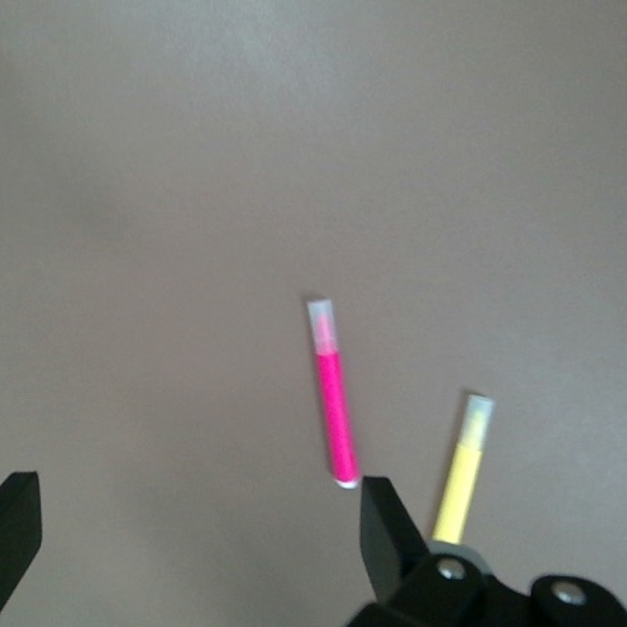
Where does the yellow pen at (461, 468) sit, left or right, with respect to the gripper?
Right.
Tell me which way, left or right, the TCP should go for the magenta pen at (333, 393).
Right.
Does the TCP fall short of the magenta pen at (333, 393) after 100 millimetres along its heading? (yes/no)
Yes.
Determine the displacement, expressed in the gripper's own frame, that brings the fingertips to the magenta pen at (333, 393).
Right: 0.075 metres, down: 0.035 metres, forward: 0.206 metres.
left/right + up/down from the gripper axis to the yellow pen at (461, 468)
Right: 0.165 metres, down: 0.087 metres.
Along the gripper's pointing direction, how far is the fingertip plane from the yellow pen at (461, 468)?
0.201 metres.
